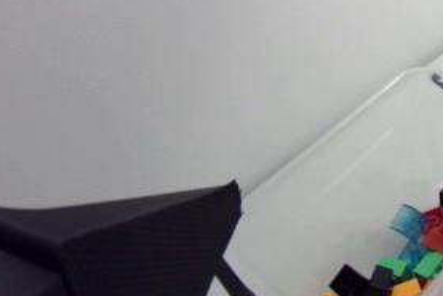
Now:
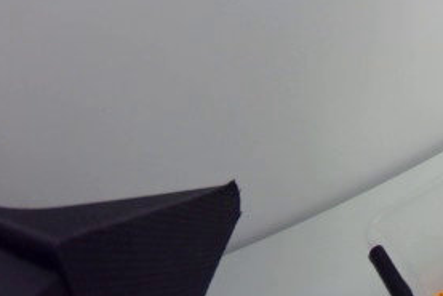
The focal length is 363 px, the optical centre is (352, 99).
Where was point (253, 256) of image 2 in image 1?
out of view
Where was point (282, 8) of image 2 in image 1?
[113, 29]
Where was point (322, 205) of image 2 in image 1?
hidden
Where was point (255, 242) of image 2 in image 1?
hidden
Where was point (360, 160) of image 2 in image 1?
[212, 183]
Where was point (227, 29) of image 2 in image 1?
[63, 56]
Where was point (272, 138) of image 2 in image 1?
[119, 169]
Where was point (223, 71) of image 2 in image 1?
[61, 101]
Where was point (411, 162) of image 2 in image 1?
[266, 178]
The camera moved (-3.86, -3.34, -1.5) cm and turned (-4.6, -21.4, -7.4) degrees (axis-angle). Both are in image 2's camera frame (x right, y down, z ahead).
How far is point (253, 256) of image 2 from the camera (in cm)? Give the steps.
Same point in image 1: out of view, so can't triangulate
Depth by eye: about 60.0 cm
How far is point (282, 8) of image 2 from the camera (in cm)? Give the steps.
Same point in image 1: (113, 29)
Lens distortion: too large to triangulate
Depth by eye: about 52.1 cm
